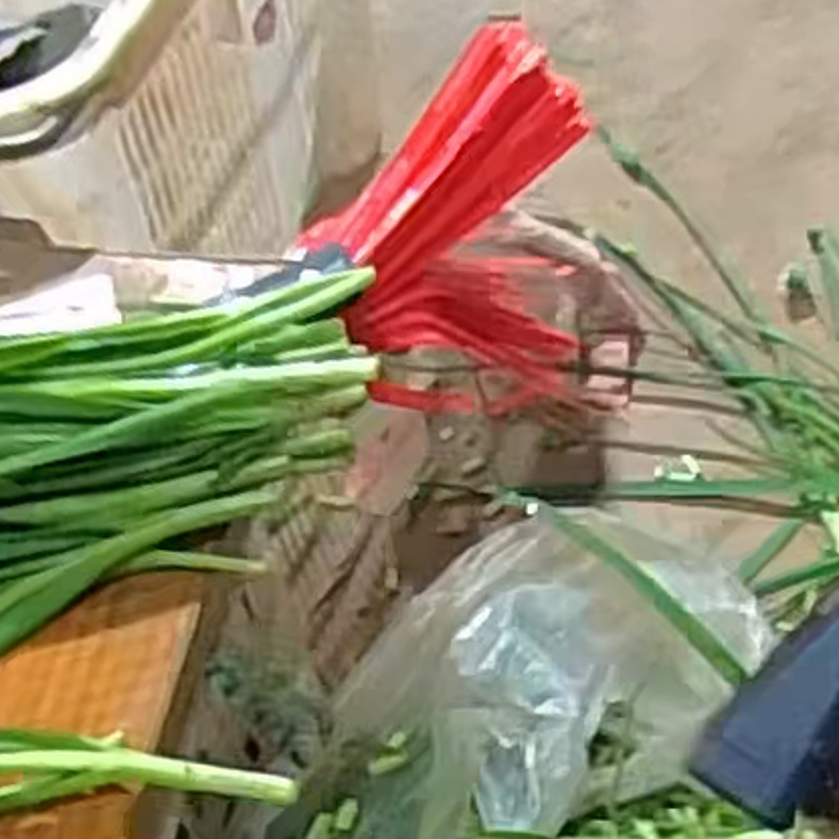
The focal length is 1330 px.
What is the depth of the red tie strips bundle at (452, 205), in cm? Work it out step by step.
Edges: (491, 20), (488, 414)
True size ~ 19.8 cm
Size in pixels = sqrt((491 - 488)**2 + (414 - 20)**2) = 394 px
Depth = focal length * true size / size in pixels = 1330 * 19.8 / 394 = 66.8 cm
